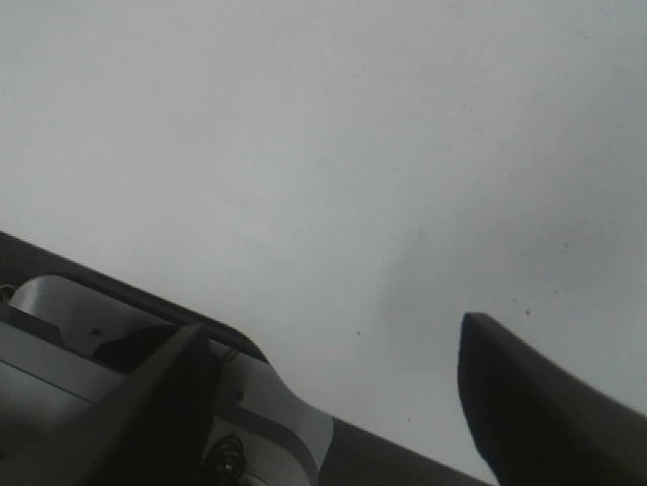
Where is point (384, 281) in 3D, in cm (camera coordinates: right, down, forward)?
(3.5, 3.3, 29.0)

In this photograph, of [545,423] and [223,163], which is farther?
[223,163]

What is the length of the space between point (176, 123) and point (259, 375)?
0.157 meters

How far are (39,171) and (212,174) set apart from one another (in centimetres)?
10.8

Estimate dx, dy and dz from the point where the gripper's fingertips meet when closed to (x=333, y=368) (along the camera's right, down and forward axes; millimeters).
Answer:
(5, 53, 174)

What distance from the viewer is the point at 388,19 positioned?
28.6cm

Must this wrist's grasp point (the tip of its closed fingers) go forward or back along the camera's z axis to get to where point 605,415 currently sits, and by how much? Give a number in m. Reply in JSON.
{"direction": "back", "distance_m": 0.038}

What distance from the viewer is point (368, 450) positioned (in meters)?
0.294

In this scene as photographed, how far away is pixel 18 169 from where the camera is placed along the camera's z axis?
313 mm

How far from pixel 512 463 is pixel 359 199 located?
0.210 metres

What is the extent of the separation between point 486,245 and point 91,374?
24.7 cm

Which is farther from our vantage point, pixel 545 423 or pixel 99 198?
pixel 99 198

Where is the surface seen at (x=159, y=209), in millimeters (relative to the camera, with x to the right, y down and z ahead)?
(-99, -9, 304)

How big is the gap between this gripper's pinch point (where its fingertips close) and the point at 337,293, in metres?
0.173

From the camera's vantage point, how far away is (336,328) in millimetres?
294

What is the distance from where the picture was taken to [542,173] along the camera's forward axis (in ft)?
0.918

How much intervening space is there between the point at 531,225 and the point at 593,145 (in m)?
0.054

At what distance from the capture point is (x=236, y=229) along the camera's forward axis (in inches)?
11.80

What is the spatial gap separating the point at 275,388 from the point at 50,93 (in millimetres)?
224

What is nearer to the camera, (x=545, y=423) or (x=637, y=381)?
(x=545, y=423)

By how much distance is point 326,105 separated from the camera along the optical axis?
29.2cm

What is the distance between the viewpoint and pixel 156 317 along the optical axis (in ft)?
1.024

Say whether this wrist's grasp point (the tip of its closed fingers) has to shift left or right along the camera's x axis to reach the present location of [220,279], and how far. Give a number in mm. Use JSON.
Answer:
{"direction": "left", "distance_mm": 62}

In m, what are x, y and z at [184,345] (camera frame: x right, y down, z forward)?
(-0.028, 0.024, 0.102)

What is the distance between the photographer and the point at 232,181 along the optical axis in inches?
11.78
